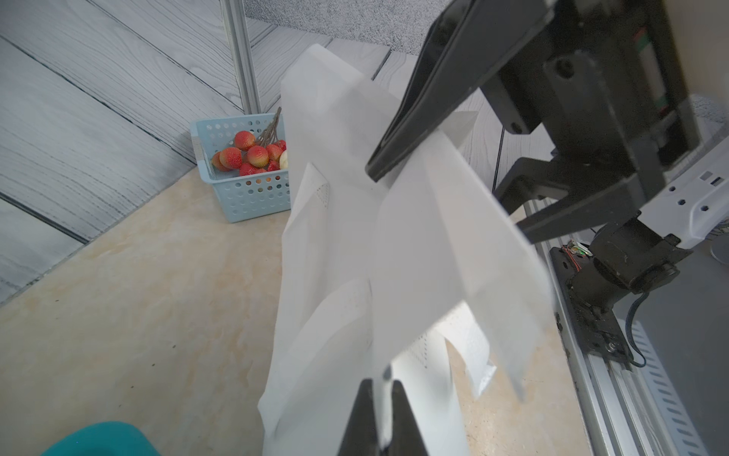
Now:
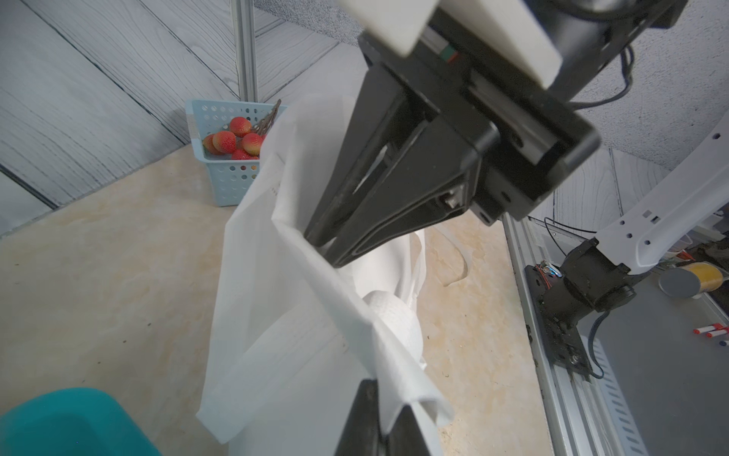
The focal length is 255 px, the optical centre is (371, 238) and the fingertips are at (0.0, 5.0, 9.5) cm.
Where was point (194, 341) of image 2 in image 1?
[215, 359]
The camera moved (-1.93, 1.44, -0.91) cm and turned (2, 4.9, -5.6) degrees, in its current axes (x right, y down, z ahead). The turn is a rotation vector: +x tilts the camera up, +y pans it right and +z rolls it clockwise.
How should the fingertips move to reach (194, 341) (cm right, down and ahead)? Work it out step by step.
In image 1: (215, 359)
Lens distortion: small, but non-square pixels can throw off triangulation
Depth by eye ≈ 27.4 cm
Right of the camera ≈ -19.1 cm
Down from the camera ≈ 10.3 cm
Offset = (right, down, depth) - fingertips = (-19.1, 10.3, 27.4) - (0.0, 5.0, 9.5) = (-19.1, 5.3, 17.9) cm
Would closing now pinch that exact spot? no
